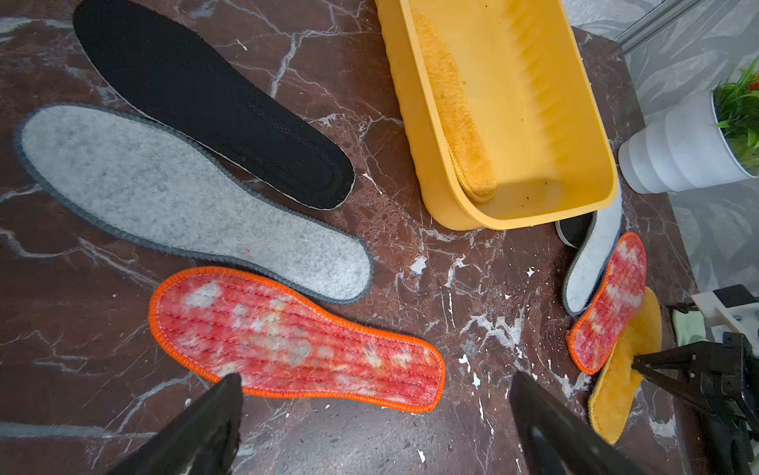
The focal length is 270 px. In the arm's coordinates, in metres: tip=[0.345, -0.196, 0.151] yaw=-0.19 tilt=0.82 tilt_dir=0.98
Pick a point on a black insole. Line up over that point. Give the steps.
Black insole: at (164, 70)
Going straight down, the gripper lands at: (315, 346)
Error right in the picture ~ -0.131 m
Error up in the picture ~ 0.198 m
Picture right, in the arm's axes = (cos(yaw), sin(yaw)) = (cos(-0.19), sin(-0.19)) = (0.982, -0.189)
Picture up, in the arm's axes = (-sin(yaw), cos(yaw)) = (0.189, 0.982)
Move = error right * picture right + error up * picture up = -0.131 * (0.982, -0.189) + 0.198 * (0.189, 0.982) = (-0.091, 0.219) m
New position = tip + move = (0.345, -0.196) + (-0.091, 0.219) = (0.254, 0.023) m
Distance to move = sqrt((-0.091)**2 + 0.219**2) = 0.237 m
Already lined up (within 0.02 m)? 0.237 >= 0.02, so no
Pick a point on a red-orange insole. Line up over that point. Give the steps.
Red-orange insole: at (230, 322)
Going straight down, the gripper lands at: (315, 346)
Error right in the picture ~ -0.063 m
Error up in the picture ~ 0.019 m
Picture right, in the arm's axes = (cos(yaw), sin(yaw)) = (cos(-0.19), sin(-0.19)) = (0.982, -0.189)
Picture up, in the arm's axes = (-sin(yaw), cos(yaw)) = (0.189, 0.982)
Move = error right * picture right + error up * picture up = -0.063 * (0.982, -0.189) + 0.019 * (0.189, 0.982) = (-0.058, 0.031) m
New position = tip + move = (0.345, -0.196) + (-0.058, 0.031) = (0.287, -0.165) m
Distance to move = sqrt((-0.058)**2 + 0.031**2) = 0.066 m
Already lined up (within 0.02 m)? 0.066 >= 0.02, so no
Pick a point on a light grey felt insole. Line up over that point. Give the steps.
Light grey felt insole: at (148, 187)
Going straight down, the gripper lands at: (315, 346)
Error right in the picture ~ -0.125 m
Error up in the picture ~ 0.106 m
Picture right, in the arm's axes = (cos(yaw), sin(yaw)) = (cos(-0.19), sin(-0.19)) = (0.982, -0.189)
Picture up, in the arm's axes = (-sin(yaw), cos(yaw)) = (0.189, 0.982)
Move = error right * picture right + error up * picture up = -0.125 * (0.982, -0.189) + 0.106 * (0.189, 0.982) = (-0.103, 0.128) m
New position = tip + move = (0.345, -0.196) + (-0.103, 0.128) = (0.242, -0.068) m
Distance to move = sqrt((-0.103)**2 + 0.128**2) = 0.164 m
Already lined up (within 0.02 m)? 0.164 >= 0.02, so no
